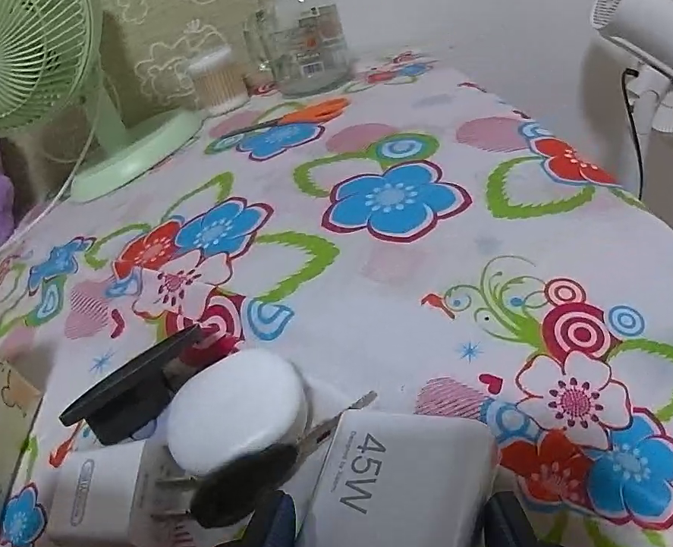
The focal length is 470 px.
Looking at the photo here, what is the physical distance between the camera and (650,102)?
0.50 m

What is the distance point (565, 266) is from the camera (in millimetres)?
186

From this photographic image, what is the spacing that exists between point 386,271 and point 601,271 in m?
0.10

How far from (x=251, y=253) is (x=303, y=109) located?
9.02 inches

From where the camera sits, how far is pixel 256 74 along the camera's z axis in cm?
55.4

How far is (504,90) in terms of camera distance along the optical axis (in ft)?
2.09

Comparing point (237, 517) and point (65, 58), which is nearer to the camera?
point (237, 517)

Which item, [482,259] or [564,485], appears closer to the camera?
[564,485]

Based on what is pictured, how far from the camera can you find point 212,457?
14.0 centimetres

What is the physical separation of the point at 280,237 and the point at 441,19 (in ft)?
1.59

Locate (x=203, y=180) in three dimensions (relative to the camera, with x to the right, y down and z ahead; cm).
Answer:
(-10.8, -7.9, 36.8)

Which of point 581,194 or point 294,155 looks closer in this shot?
point 581,194

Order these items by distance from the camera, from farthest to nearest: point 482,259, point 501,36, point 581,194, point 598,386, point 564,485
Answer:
point 501,36, point 581,194, point 482,259, point 598,386, point 564,485

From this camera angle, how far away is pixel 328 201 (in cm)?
27.7

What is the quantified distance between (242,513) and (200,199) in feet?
0.84

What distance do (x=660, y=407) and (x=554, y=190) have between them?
0.463 ft

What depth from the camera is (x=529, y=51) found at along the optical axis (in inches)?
23.77

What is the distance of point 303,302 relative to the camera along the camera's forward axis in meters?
0.21

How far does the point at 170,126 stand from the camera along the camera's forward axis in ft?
1.59

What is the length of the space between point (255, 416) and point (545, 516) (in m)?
0.10

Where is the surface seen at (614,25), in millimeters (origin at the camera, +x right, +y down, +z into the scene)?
(316, -330, 442)

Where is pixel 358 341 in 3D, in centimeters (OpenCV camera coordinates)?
(0.9, 2.7, 18.4)

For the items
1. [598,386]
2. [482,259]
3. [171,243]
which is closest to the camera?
[598,386]
